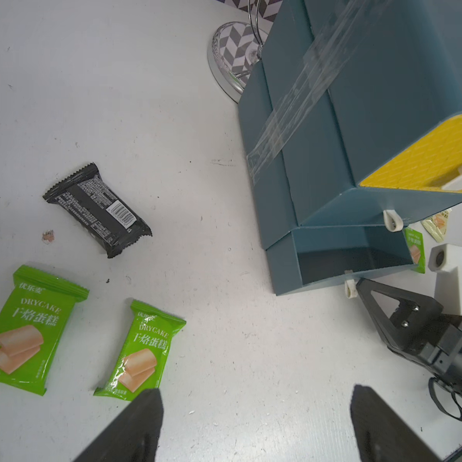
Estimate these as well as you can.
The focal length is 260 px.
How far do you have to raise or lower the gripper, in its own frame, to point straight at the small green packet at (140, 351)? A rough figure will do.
Shift 0.10 m down.
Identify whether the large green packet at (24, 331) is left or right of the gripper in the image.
Confirmed: left.
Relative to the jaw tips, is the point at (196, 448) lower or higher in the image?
The point at (196, 448) is lower in the image.
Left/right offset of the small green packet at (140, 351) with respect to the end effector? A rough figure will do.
0.08 m left.
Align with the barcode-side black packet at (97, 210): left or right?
Pretty sure it's left.
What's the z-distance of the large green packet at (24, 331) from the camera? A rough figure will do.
Roughly 0.20 m from the viewpoint.
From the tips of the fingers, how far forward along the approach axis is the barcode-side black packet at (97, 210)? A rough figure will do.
0.17 m or so.
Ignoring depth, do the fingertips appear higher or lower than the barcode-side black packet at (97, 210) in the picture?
The fingertips are lower in the picture.
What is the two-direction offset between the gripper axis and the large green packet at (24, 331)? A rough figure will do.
It's 0.16 m left and 0.07 m down.
